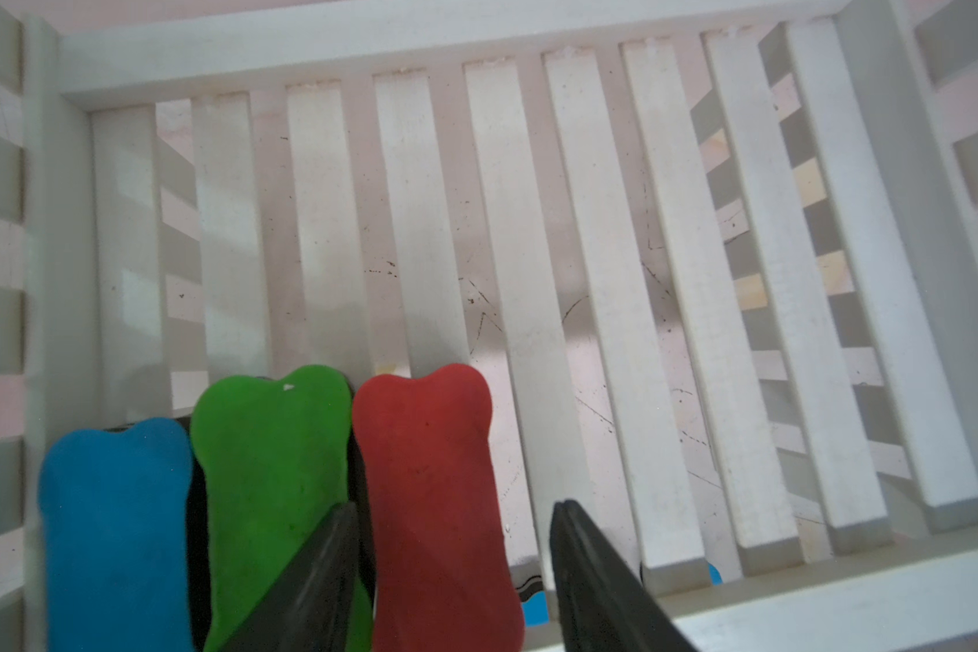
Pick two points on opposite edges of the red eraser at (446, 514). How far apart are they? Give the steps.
Real size ~ 3.2 cm
Edge pixels: (372, 522), (498, 510)
Size in the image = sqrt((498 - 372)**2 + (522 - 510)**2) = 127 px
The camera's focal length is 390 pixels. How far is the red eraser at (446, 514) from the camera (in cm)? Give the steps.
Depth = focal length * real size / size in the image = 390 * 3.2 / 127 = 9.8 cm
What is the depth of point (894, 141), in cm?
13.4
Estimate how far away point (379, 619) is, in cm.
9.5
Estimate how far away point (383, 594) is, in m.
0.095
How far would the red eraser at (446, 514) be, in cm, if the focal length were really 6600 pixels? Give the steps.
Depth = focal length * real size / size in the image = 6600 * 3.2 / 127 = 166.3 cm
